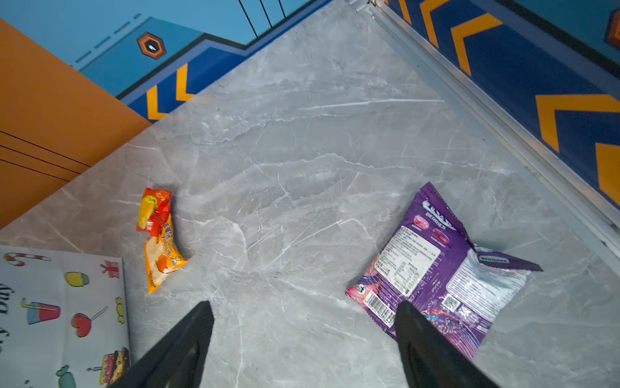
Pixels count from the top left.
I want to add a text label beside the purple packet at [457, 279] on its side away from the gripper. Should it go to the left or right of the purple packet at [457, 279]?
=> right
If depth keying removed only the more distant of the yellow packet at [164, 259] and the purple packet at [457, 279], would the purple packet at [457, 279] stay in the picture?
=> yes
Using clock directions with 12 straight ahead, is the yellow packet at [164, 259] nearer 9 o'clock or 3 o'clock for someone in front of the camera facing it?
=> 3 o'clock
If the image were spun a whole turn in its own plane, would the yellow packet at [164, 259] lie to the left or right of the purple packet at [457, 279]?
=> left
